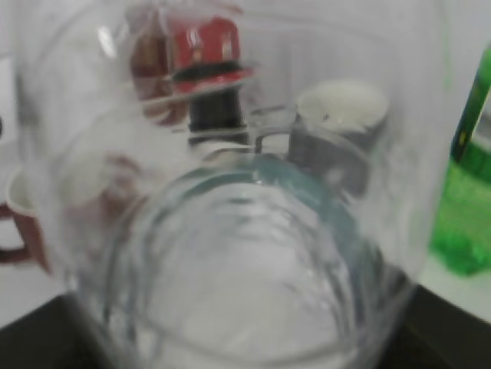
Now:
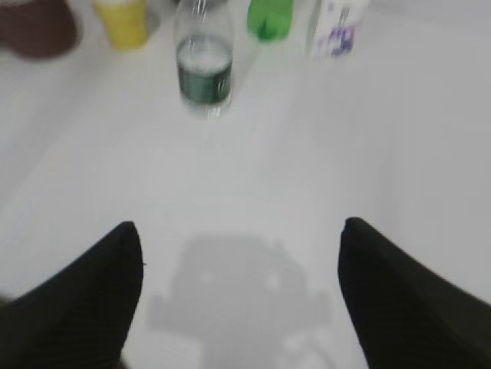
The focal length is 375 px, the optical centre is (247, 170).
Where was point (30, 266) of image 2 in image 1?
out of view
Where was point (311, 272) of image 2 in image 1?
out of view
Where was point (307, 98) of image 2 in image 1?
out of view
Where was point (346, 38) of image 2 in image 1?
out of view
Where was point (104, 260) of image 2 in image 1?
on the gripper
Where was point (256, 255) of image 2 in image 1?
out of view
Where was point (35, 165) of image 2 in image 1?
out of view
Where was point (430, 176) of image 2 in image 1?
out of view
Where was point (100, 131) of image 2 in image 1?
out of view
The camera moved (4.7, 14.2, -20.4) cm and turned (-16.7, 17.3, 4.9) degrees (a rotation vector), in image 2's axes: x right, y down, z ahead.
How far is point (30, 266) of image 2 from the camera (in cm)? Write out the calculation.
In image 1: out of view, so can't triangulate
Depth by eye ~ 31.9 cm
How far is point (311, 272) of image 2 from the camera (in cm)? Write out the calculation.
In image 1: out of view, so can't triangulate
Depth by eye ~ 32.9 cm
